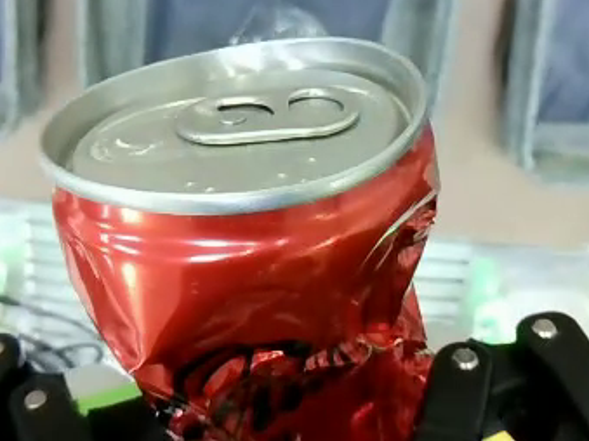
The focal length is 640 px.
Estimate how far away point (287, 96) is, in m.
0.14
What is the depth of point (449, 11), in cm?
47.5
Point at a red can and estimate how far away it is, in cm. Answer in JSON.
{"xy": [245, 197], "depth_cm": 10.0}
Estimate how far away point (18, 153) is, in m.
0.59
